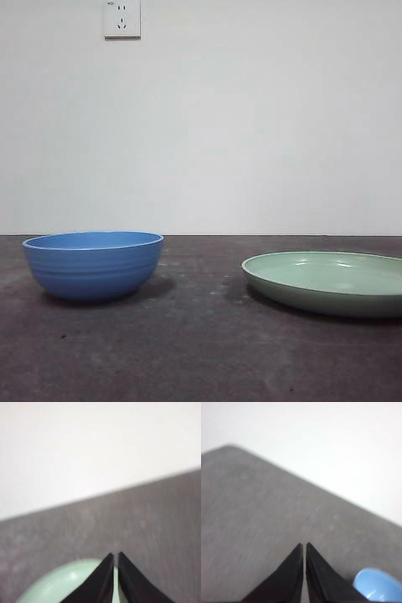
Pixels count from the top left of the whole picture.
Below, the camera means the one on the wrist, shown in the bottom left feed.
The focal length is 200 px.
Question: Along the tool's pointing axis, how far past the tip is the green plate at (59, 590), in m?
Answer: Approximately 0.193 m.

